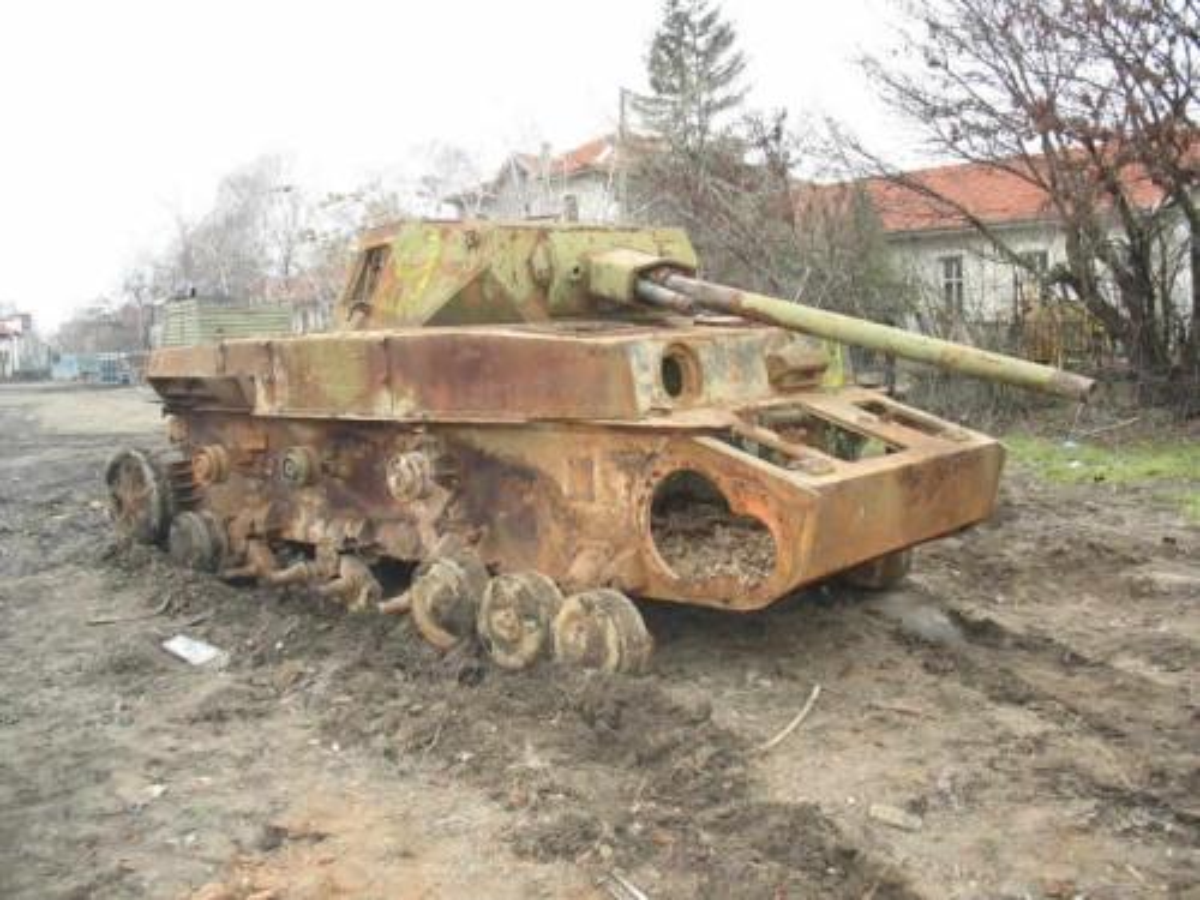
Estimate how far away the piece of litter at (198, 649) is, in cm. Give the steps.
Endpoints: (167, 638), (223, 665)
Actual size ≈ 32.9 cm
Size in pixels = √((223 - 167)² + (665 - 638)²) = 62 px
Focal length ≈ 1310 px
Distance from the camera = focal length · actual size / size in pixels = 1310 · 32.9 / 62 = 695.1 cm
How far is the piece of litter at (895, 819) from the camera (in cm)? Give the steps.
Endpoints: (868, 808), (922, 826)
Actual size ≈ 18.7 cm
Size in pixels = √((922 - 868)² + (826 - 808)²) = 57 px
Distance from the camera = focal length · actual size / size in pixels = 1310 · 18.7 / 57 = 429.8 cm
